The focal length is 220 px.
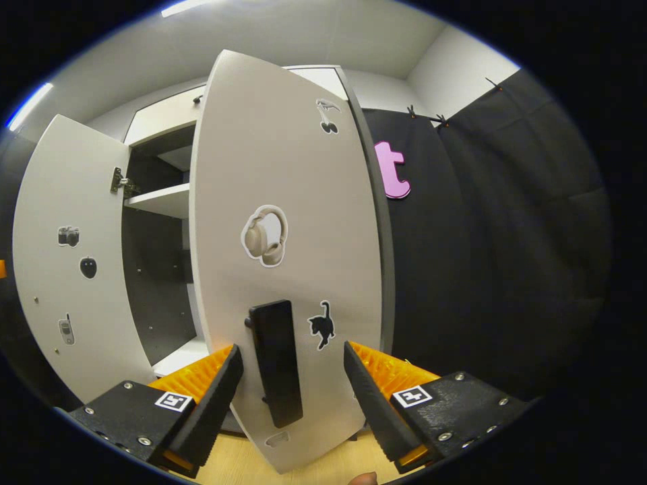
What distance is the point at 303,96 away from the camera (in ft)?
0.73

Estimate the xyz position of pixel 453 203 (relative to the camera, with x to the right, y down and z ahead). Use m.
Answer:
(0.575, -0.193, 0.806)

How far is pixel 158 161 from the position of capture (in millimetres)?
437

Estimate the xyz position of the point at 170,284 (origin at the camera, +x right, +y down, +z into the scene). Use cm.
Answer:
(-42.9, 13.6, 48.6)

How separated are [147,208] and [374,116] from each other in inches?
38.41

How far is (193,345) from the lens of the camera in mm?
495

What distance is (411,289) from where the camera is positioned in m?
0.76

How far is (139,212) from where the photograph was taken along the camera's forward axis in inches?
14.89

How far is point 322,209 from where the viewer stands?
0.22m

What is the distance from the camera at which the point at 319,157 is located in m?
0.23

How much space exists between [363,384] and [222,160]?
19.1cm

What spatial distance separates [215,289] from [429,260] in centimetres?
81.5

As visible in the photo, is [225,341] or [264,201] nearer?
[225,341]

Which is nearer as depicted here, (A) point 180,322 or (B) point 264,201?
(B) point 264,201

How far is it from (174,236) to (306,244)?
1.801ft

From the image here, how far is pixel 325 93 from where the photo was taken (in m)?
0.27

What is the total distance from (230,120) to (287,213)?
0.360 ft

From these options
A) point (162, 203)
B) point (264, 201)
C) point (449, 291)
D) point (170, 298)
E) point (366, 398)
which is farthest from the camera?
point (449, 291)

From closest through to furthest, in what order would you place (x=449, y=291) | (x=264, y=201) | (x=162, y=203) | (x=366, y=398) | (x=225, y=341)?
(x=366, y=398) < (x=225, y=341) < (x=264, y=201) < (x=162, y=203) < (x=449, y=291)

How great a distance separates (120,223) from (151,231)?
4.88 inches

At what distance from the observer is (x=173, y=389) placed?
6.0 centimetres

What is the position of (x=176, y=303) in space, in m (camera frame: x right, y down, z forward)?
(-0.425, 0.205, 0.500)

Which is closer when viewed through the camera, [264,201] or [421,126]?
[264,201]
